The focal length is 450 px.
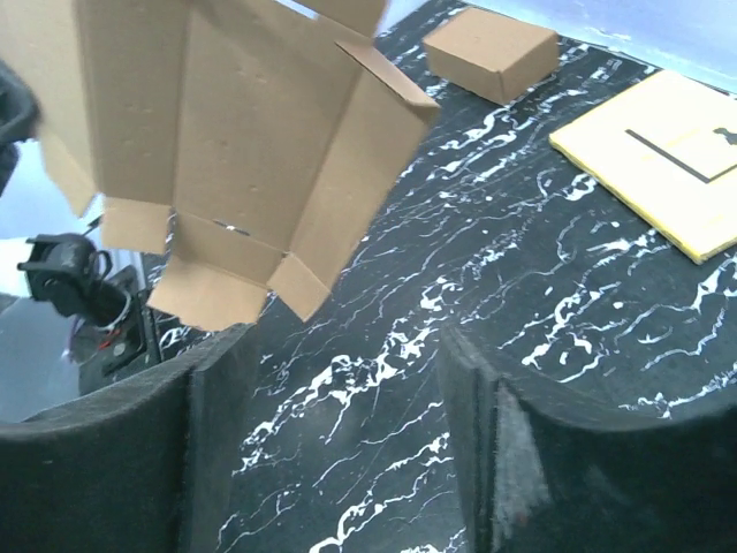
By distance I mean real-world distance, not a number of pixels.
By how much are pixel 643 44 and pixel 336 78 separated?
1.634 ft

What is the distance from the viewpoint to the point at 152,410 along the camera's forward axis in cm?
8.2

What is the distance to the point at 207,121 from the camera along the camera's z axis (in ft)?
0.89

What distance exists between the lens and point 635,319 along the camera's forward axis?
14.87 inches

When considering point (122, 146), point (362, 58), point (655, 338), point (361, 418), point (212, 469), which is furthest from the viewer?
point (361, 418)

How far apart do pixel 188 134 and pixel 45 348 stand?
2.043 feet

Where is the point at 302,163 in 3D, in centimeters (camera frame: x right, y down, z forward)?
(-4.3, -7.6, 29.1)

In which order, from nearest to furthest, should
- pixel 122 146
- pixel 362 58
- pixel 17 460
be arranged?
1. pixel 17 460
2. pixel 362 58
3. pixel 122 146

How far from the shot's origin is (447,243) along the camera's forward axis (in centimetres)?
50.4

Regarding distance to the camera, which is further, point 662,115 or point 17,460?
point 662,115

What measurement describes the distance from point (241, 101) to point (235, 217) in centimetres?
9.3

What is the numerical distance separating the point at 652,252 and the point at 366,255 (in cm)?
29.3

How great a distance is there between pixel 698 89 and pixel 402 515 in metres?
0.52

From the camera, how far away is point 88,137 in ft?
0.92

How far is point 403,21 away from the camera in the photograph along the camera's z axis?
85.1cm

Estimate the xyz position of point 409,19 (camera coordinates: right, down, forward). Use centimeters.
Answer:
(7.5, -49.1, 84.3)

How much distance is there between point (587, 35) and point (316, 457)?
0.64 meters

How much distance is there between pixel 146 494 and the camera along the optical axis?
0.08m

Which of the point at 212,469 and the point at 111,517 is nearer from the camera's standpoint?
the point at 111,517

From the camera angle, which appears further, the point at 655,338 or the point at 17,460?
the point at 655,338

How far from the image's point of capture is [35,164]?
2.548ft

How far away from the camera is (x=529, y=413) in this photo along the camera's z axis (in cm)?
7.4

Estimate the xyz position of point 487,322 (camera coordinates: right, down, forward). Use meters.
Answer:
(0.113, 0.039, 0.432)
